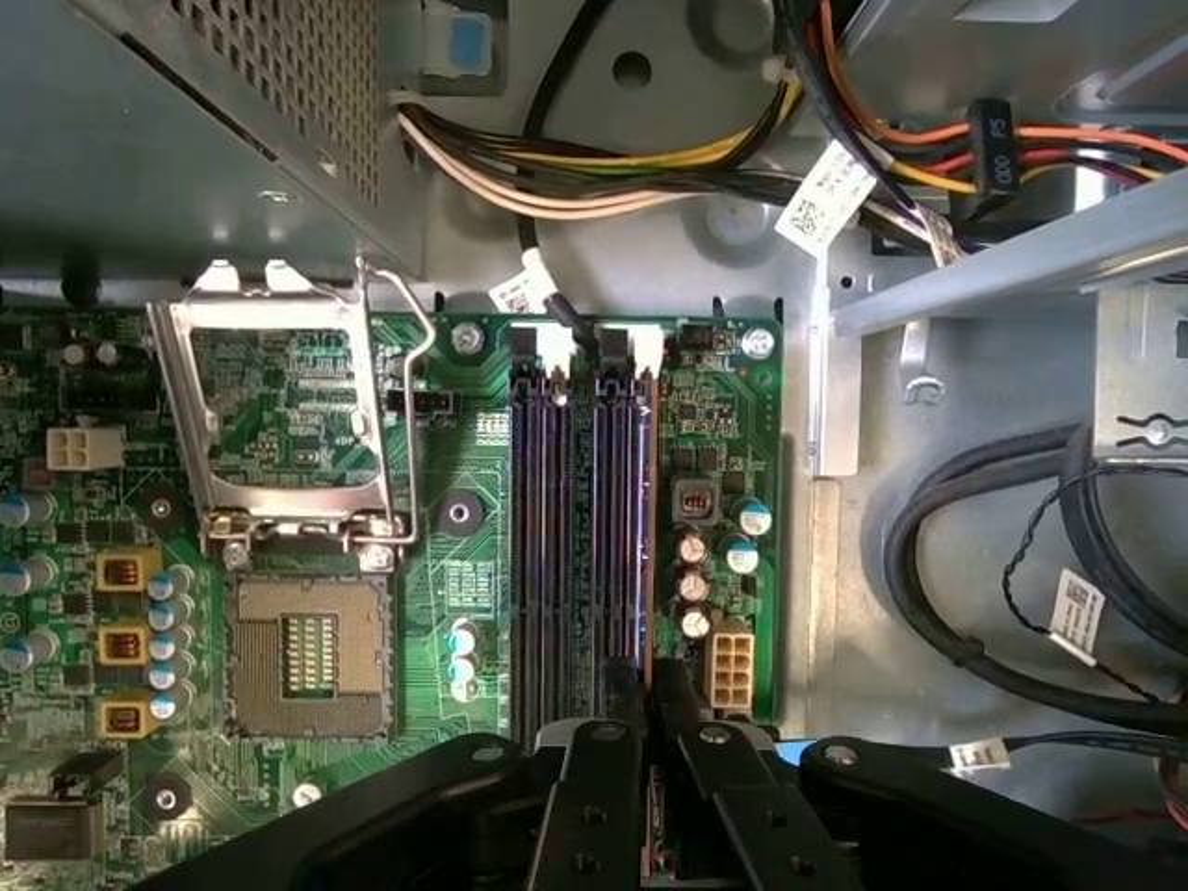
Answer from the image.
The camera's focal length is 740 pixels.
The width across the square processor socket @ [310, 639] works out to 4 cm.
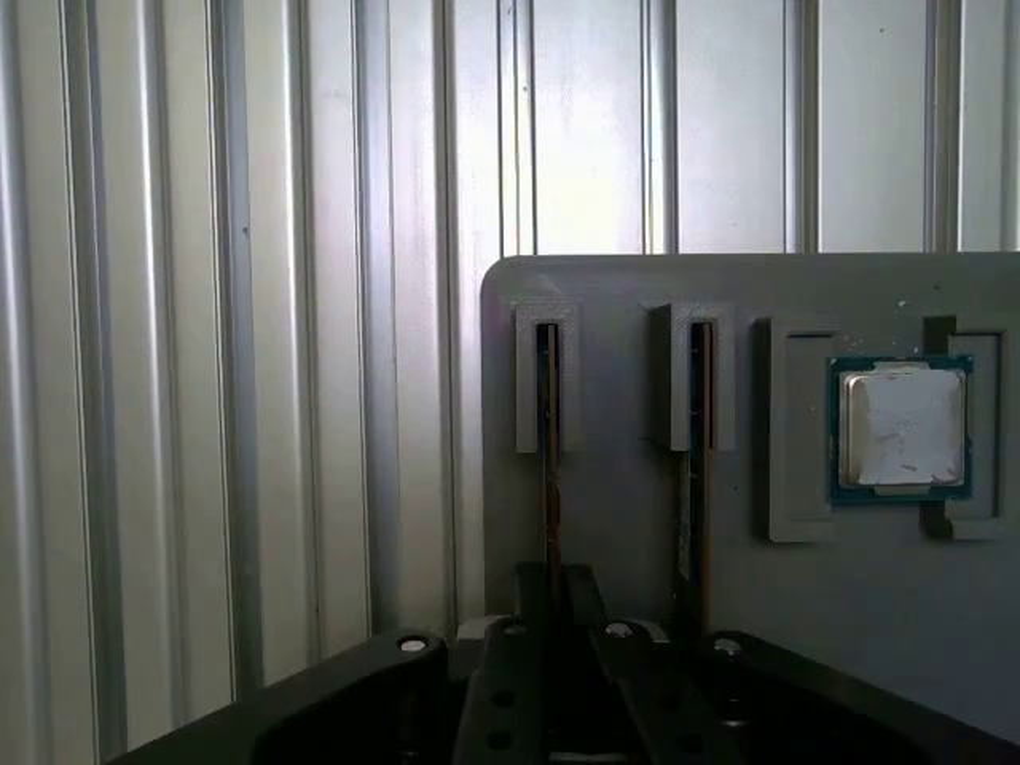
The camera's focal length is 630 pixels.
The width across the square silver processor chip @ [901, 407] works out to 3 cm.
